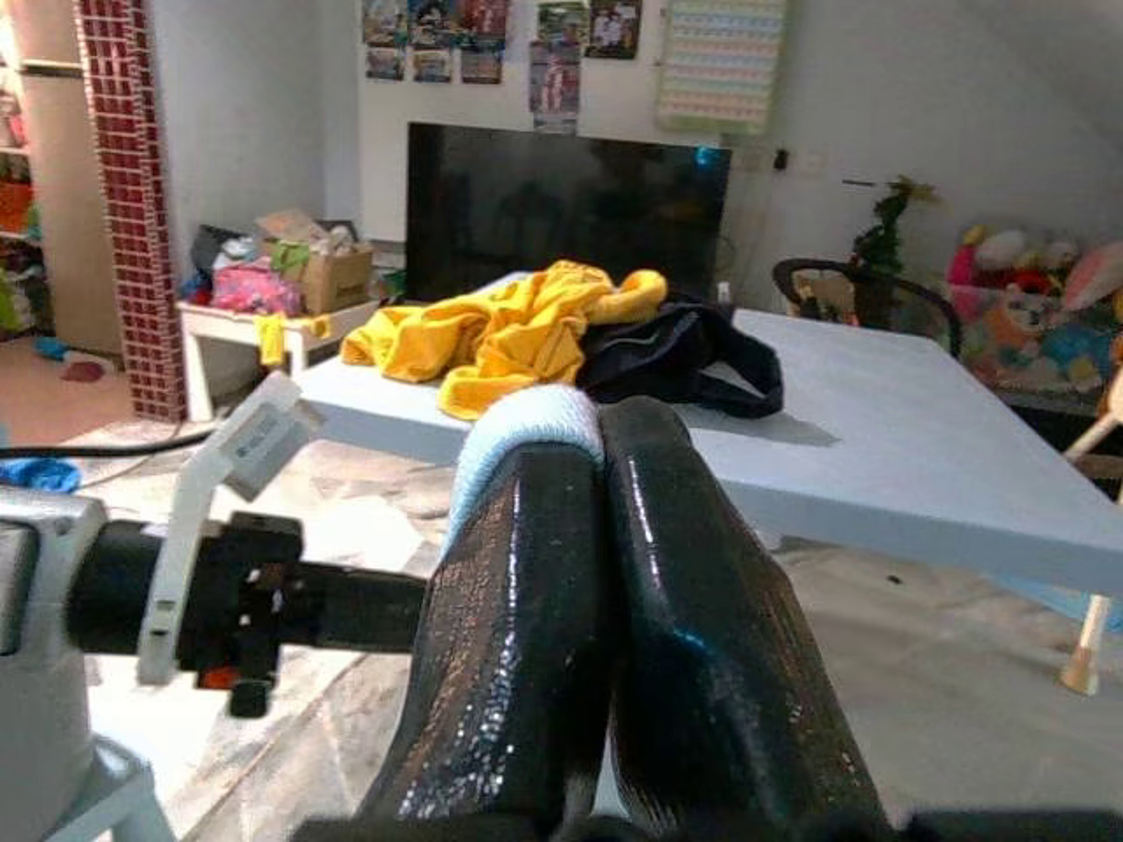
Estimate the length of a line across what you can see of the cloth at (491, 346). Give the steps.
Real size ≈ 32.9 cm
Opposite edges: (384, 375), (662, 301)
Size in the image = √((662 - 384)² + (375 - 301)²) = 288 px
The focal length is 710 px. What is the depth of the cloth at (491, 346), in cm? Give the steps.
Depth = focal length × real size / size in the image = 710 × 32.9 / 288 = 81.1 cm
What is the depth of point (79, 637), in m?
0.26
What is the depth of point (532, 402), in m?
0.09
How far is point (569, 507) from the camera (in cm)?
6.9
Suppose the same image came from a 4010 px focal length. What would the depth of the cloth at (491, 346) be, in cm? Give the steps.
Depth = focal length × real size / size in the image = 4010 × 32.9 / 288 = 458.1 cm
